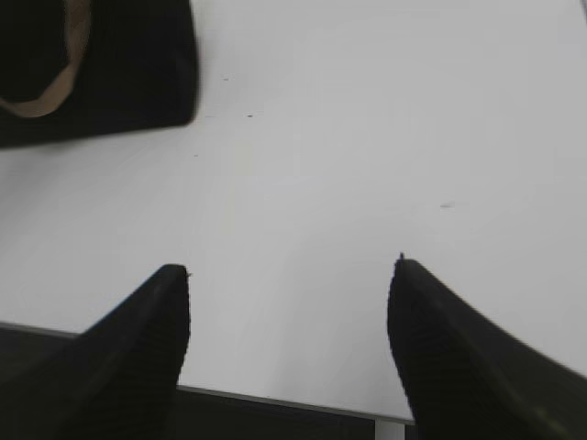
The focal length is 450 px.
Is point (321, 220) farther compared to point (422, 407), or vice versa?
point (321, 220)

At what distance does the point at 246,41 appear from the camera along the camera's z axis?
0.55 meters

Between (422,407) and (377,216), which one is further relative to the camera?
(377,216)

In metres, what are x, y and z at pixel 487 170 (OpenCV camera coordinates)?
(0.183, -0.031, 0.431)

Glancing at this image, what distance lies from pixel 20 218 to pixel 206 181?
16.9cm

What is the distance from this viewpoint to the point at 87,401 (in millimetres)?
63

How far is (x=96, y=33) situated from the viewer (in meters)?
0.40

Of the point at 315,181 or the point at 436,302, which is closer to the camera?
the point at 436,302

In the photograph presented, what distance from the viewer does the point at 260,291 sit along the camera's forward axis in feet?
1.21

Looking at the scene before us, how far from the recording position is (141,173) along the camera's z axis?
0.44 meters

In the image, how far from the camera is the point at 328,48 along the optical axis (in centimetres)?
53.8

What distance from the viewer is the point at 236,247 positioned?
39.1 cm

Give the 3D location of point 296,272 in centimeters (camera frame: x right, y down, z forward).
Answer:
(0.1, 5.8, 37.6)

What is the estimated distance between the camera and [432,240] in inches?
15.38

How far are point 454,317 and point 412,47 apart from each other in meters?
0.50

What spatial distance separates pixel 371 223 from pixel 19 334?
299 millimetres

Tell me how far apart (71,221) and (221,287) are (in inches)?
6.11

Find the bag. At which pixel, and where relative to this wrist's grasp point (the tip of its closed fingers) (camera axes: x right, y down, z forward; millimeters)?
[111, 64], offset (-168, -153, 295)
